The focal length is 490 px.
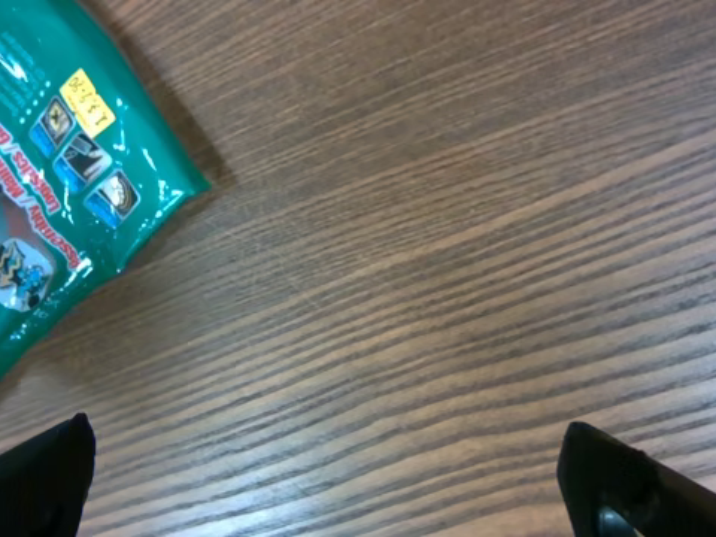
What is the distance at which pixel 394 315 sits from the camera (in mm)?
176

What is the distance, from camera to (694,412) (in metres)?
0.165

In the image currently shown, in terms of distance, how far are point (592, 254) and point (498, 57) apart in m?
0.071

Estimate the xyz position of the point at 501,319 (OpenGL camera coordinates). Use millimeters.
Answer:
(49, -18, -171)

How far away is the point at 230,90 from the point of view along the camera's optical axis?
0.175 metres

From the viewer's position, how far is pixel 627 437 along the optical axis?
0.170 metres

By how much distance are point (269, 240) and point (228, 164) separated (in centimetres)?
3.2

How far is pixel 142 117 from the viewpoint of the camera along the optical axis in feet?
0.538

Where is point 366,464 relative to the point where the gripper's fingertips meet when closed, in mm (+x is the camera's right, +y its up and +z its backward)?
(9, -40, -91)

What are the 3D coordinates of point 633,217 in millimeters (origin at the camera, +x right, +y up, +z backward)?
(88, 17, -160)

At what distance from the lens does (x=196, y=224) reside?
18.4 centimetres

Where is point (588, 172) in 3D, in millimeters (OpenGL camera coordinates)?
(74, 31, -160)

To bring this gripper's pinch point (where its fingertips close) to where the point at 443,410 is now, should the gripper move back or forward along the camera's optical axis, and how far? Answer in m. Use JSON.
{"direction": "forward", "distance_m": 0.084}

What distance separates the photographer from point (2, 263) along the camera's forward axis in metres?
0.182

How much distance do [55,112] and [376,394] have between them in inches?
6.13

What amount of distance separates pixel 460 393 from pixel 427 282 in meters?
0.042

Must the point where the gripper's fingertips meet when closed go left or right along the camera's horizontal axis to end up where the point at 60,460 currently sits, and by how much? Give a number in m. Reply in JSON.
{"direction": "left", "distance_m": 0.046}

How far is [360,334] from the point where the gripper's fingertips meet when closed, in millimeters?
86

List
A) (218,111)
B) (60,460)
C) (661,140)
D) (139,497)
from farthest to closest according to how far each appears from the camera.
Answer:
(139,497), (218,111), (661,140), (60,460)

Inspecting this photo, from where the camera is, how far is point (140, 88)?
0.554ft

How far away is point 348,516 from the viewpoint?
0.623 ft

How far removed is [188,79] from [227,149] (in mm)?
30

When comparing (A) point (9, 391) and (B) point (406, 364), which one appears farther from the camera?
(A) point (9, 391)

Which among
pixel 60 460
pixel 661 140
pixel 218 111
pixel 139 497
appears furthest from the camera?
pixel 139 497

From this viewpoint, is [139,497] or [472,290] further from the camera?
[139,497]

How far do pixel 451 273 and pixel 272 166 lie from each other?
0.247ft

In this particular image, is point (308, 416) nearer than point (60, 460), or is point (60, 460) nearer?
point (60, 460)
